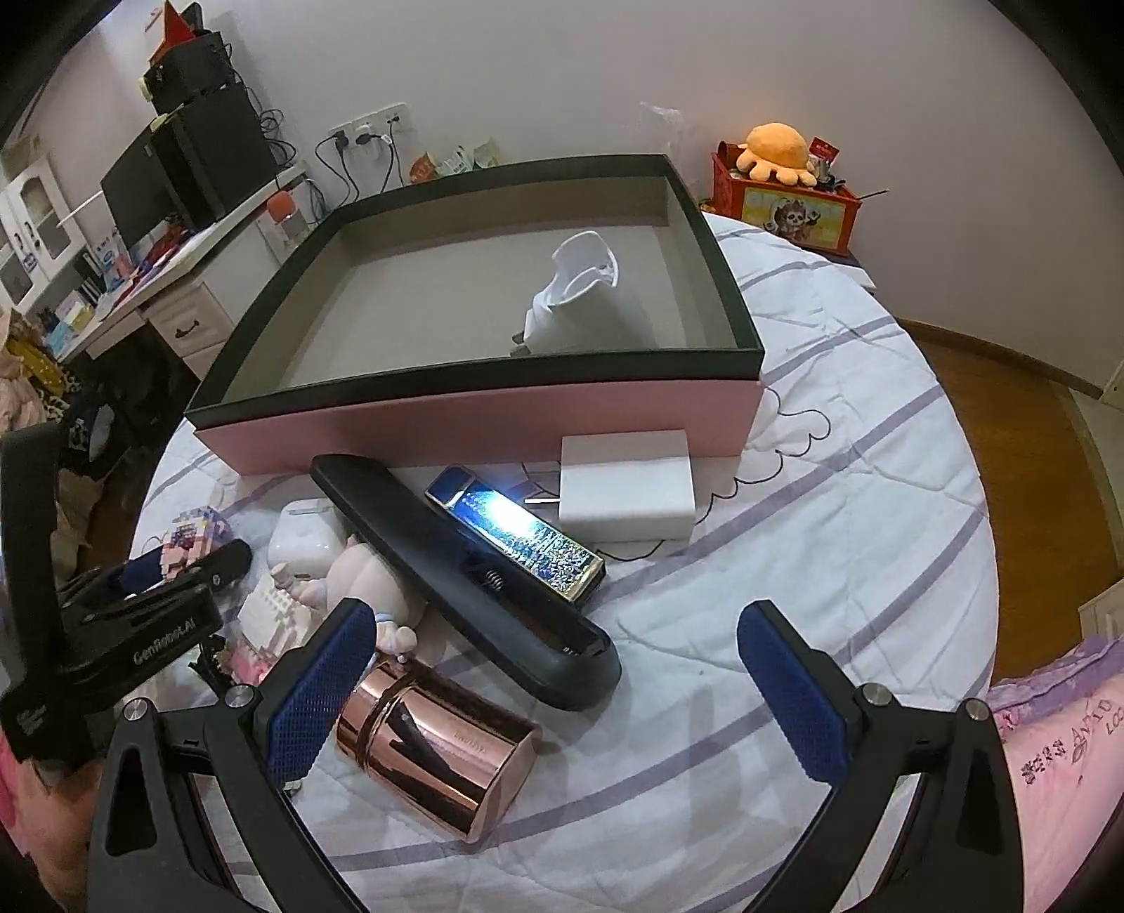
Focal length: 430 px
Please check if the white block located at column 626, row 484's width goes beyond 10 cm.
No
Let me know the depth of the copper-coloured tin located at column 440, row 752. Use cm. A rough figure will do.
10 cm
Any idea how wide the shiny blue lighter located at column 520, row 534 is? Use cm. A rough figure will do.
2 cm
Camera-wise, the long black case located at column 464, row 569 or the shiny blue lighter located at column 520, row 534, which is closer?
The long black case
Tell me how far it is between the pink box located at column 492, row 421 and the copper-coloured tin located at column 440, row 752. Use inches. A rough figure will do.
5 in
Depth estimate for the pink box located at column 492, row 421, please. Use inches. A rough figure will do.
7 in
